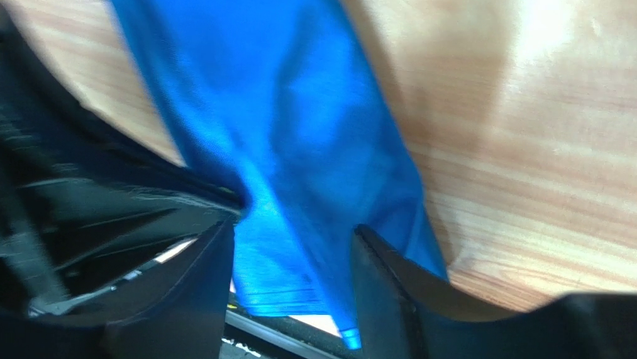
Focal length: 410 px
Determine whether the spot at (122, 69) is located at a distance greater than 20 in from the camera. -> no
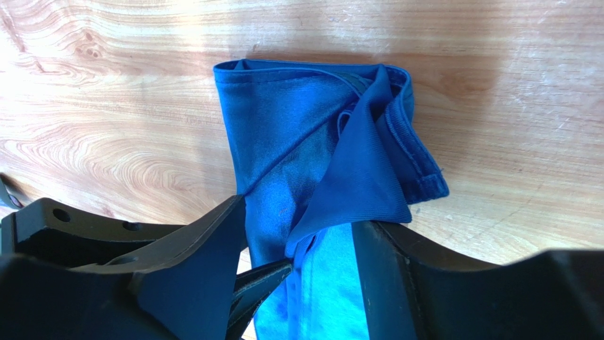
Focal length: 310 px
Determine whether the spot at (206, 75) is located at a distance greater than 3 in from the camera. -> yes
